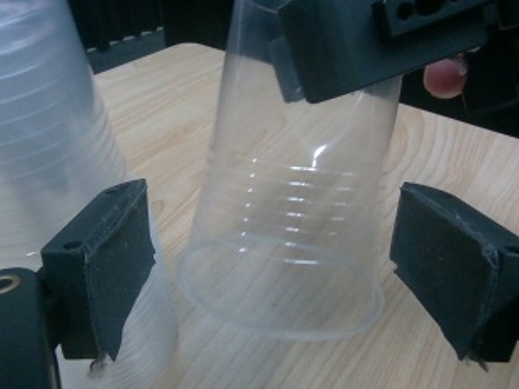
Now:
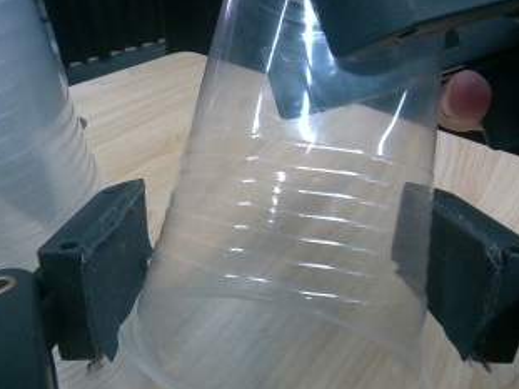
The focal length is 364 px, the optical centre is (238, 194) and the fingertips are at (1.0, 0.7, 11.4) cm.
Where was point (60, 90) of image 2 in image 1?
[91, 85]
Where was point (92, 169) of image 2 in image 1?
[119, 157]
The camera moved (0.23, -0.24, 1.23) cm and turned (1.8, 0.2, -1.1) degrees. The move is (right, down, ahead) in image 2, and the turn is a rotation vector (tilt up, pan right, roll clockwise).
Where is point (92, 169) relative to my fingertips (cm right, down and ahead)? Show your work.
Match in image 1: (119, 157)
Lens distortion: small
Corrected for the turn = (119, 157) rotated by (-1.8, -0.2, 1.1) degrees = (119, 166)
Shift in x = 119 − 92 = 27 px
Pixels from centre = 119 − 238 = -119 px
Depth = (focal length × move right − pixels from centre × move ahead) ÷ shift = (364 × 0.23 − (-119) × 1.23) ÷ 27 = (83.72 − (-146.37)) ÷ 27 = 230.09 ÷ 27 = 8.5 cm
Right of the camera = (x − centre x) × depth ÷ focal length = (92 − 238) × 8.5 ÷ 364 = -3.4 cm
Down from the camera = (y − centre y) × depth ÷ focal length = (169 − 194) × 8.5 ÷ 364 = -0.6 cm
Offset = (right, down, depth) − fingertips = (-3.4, -0.6, 8.5) − (1.0, 0.7, 11.4) = (-4.4, -1.3, -2.9) cm
Between the fingers? no
